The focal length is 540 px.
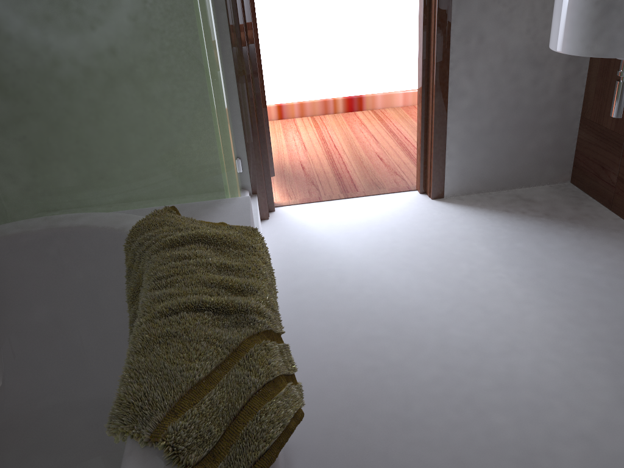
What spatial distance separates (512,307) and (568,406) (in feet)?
1.39

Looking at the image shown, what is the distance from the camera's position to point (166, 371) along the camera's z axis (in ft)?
2.69

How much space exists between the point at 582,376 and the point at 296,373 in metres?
0.77

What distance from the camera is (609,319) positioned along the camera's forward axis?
1.64 meters

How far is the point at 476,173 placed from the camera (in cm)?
245

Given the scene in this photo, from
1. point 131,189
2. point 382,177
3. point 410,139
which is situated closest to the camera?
point 131,189

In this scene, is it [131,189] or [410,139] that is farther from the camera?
[410,139]

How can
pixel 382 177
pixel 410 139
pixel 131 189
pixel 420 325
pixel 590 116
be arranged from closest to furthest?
1. pixel 131 189
2. pixel 420 325
3. pixel 590 116
4. pixel 382 177
5. pixel 410 139

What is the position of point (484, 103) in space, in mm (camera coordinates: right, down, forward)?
(732, -556, 2298)

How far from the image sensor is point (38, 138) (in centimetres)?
142

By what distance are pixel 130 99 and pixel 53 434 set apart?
0.85 meters

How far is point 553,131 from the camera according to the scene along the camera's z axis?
240 centimetres

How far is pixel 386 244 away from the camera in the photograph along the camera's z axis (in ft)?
7.04

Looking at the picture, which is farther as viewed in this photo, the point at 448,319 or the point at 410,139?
the point at 410,139

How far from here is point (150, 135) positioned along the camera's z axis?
1.45 metres

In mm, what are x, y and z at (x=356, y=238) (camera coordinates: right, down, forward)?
(181, 19, 2210)

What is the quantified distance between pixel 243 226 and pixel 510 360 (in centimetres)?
84

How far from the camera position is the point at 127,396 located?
0.79 m

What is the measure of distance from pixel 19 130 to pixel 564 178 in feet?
7.31

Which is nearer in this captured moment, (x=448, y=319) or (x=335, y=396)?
(x=335, y=396)

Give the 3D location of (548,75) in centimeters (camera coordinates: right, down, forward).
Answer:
(100, -67, 228)

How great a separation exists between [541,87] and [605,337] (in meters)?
1.18

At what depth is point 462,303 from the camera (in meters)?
1.76
